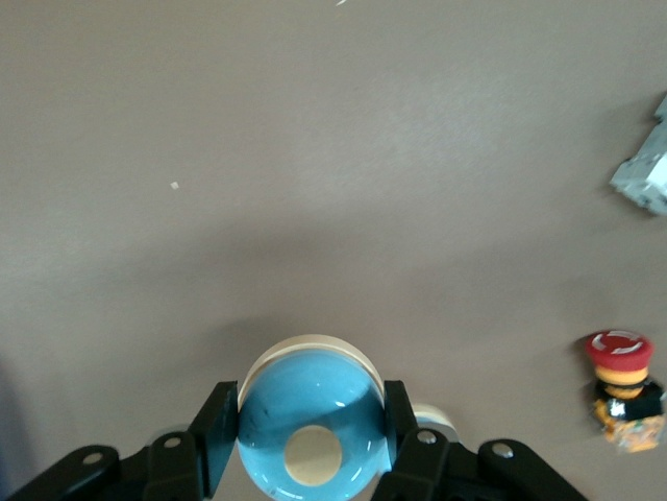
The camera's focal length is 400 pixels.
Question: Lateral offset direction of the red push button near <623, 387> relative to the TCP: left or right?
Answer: right

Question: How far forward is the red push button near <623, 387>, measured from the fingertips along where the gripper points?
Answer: 10.1cm

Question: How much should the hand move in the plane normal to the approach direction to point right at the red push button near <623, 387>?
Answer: 20.7cm to the right, 4.4cm down

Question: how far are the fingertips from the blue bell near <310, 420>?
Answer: 3.1cm

